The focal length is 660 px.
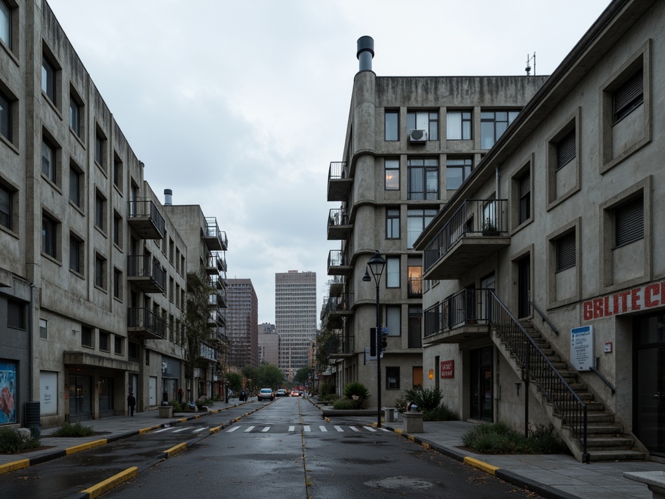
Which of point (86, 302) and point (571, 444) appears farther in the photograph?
point (86, 302)

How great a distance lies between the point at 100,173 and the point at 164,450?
1948 centimetres

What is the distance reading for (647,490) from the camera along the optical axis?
9285 millimetres

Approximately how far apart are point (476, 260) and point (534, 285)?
504cm

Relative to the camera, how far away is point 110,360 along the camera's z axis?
29.9 meters

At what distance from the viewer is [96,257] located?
31.0 metres

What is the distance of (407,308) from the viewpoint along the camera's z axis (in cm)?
4212

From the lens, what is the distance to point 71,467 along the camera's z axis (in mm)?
12526

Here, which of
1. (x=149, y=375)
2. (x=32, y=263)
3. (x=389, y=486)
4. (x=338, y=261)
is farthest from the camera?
(x=338, y=261)

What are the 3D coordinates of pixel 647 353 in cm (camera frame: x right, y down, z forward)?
(620, 204, 1325)

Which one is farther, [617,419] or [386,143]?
[386,143]

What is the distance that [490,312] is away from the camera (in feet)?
66.7

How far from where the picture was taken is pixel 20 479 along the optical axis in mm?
10991

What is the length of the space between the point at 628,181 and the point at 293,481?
29.3 ft

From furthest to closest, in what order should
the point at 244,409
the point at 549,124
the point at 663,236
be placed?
the point at 244,409 > the point at 549,124 > the point at 663,236

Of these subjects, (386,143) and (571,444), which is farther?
(386,143)

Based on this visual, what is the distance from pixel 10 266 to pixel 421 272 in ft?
88.8

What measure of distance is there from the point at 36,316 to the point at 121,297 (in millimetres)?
12707

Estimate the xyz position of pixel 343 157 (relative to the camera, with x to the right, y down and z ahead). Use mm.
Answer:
(955, -7816, 56079)

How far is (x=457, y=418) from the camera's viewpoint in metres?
26.4

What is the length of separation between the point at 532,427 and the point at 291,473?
28.2 feet

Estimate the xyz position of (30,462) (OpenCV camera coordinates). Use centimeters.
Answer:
(-606, 428, 1302)

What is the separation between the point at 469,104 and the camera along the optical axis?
42.3 m
